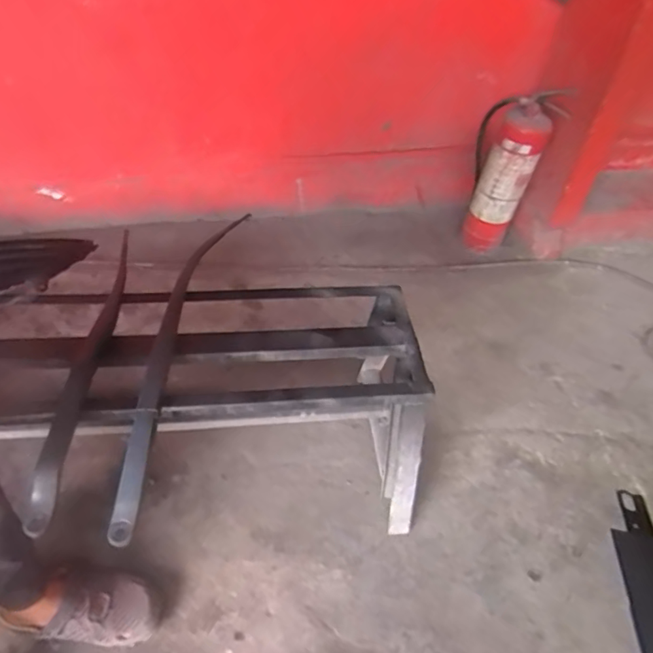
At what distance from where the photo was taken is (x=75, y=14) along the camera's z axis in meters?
1.075

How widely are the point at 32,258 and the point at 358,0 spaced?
0.992m

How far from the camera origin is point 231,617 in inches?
33.30

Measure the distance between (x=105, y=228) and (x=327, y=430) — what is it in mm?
940

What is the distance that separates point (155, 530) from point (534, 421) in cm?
87.9

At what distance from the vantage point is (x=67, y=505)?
95.9 cm

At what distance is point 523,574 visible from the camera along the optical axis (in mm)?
935

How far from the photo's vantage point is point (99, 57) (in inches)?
45.49

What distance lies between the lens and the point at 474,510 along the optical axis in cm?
100.6

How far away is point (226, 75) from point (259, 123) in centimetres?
15.3

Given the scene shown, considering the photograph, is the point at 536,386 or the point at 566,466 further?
the point at 536,386

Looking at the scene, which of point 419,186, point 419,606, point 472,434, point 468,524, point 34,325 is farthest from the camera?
point 419,186

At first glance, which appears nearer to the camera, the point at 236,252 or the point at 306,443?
the point at 306,443

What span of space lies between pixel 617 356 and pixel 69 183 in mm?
1606

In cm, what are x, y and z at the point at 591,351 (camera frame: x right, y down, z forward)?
(72.3, 6.9, 131.7)

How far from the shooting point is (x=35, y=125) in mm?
1246

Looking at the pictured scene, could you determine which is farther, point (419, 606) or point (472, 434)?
point (472, 434)

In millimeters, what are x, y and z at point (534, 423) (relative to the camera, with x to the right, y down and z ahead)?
(496, 232, 1154)

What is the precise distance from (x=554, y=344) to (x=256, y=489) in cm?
88.6

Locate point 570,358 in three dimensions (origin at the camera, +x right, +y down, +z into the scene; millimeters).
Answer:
(656, 85, 1301)

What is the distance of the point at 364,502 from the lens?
1.003 meters

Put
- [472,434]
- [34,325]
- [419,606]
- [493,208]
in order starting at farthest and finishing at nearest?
[493,208], [34,325], [472,434], [419,606]

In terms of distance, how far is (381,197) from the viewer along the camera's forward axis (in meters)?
1.568
